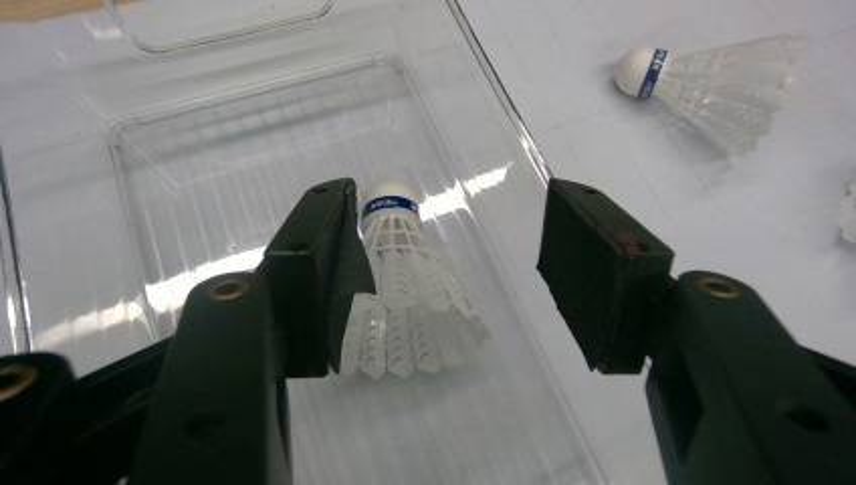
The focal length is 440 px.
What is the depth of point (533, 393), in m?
0.260
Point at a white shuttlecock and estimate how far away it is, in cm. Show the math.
Location: (721, 85)
Opposite edges: (710, 51), (719, 145)
Size in pixels = √((719 - 710)² + (145 - 51)²) = 94 px
Physical size ≈ 6.5 cm
Distance from the camera = focal length · physical size / size in pixels = 440 · 6.5 / 94 = 30.4 cm
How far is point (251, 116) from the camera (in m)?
0.298
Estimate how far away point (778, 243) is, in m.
0.300
